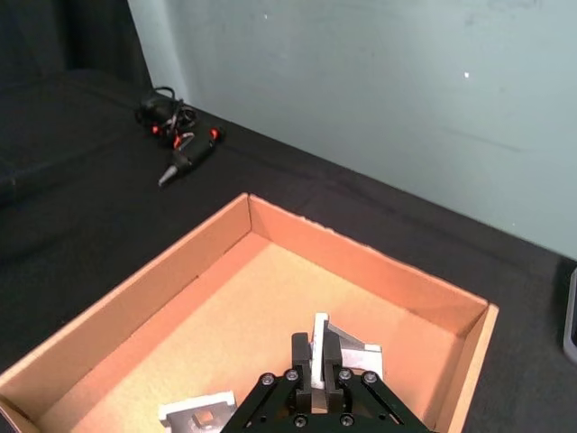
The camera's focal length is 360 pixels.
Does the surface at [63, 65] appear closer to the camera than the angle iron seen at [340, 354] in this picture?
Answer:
No
